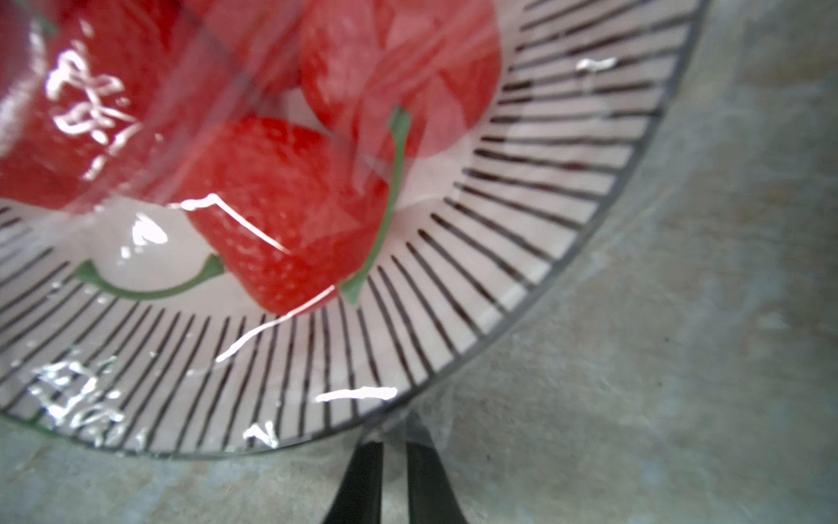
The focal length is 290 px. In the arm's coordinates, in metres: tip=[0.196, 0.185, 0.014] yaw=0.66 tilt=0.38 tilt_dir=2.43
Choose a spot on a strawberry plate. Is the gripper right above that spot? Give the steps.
Strawberry plate: at (164, 355)
Where the gripper would land: (405, 412)
Offset right in the picture ~ -0.060 m
Offset up in the picture ~ 0.030 m
Picture right, in the arm's axes = (cos(yaw), sin(yaw)) = (cos(0.66), sin(0.66)) = (0.790, 0.613)
Picture up, in the arm's axes = (-sin(yaw), cos(yaw)) = (-0.613, 0.790)
Move = offset right * picture right + offset up * picture up = -0.060 * (0.790, 0.613) + 0.030 * (-0.613, 0.790) = (-0.066, -0.013) m
Goal = tip + move = (0.196, 0.185) + (-0.066, -0.013) = (0.130, 0.172) m
Distance to move = sqrt((-0.066)**2 + (-0.013)**2) = 0.067 m
Lined up (within 0.02 m)? 0.067 >= 0.02, so no
